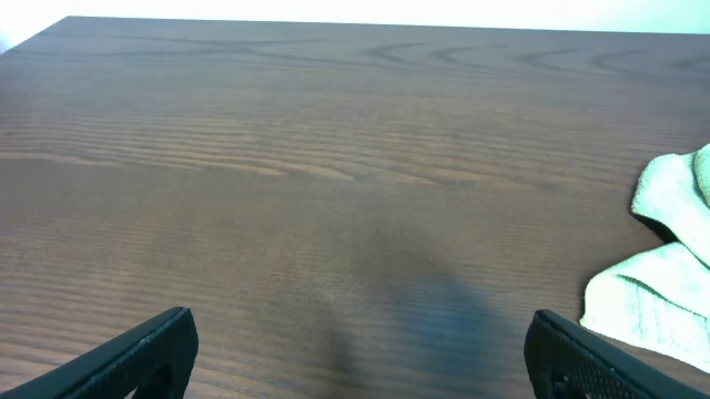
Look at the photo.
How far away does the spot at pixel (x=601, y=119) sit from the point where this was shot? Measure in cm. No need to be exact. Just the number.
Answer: 38
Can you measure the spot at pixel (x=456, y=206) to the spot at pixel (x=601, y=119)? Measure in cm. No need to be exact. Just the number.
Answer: 22
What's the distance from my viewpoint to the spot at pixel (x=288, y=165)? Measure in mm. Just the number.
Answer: 332
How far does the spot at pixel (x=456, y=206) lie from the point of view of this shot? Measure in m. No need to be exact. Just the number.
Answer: 0.30
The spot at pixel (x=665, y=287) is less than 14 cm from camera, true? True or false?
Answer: false
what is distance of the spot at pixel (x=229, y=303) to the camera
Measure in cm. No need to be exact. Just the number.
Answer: 24
